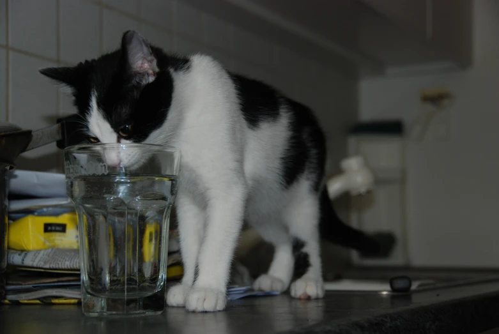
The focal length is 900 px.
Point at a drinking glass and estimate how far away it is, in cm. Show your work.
Location: (122, 223)
Edge pixels: (121, 144), (124, 313)
Span in the image = sqrt((124 - 121)^2 + (313 - 144)^2) = 169 px
Physical span: about 13.6 cm
Distance = focal length * physical span / span in the image = 900 * 13.6 / 169 = 72.4 cm
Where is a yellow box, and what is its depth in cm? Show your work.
Location: (43, 232)
Edge pixels: (7, 235), (77, 229)
Span in the image = sqrt((77 - 7)^2 + (235 - 229)^2) = 70 px
Physical span: about 6.4 cm
Distance = focal length * physical span / span in the image = 900 * 6.4 / 70 = 82.3 cm
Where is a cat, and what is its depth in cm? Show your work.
Location: (219, 163)
Edge pixels: (112, 53), (324, 291)
Span in the image = sqrt((324 - 112)^2 + (291 - 53)^2) = 319 px
Physical span: about 28.8 cm
Distance = focal length * physical span / span in the image = 900 * 28.8 / 319 = 81.3 cm
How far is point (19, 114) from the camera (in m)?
0.91
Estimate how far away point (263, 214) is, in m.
0.95
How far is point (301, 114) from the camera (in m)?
0.97
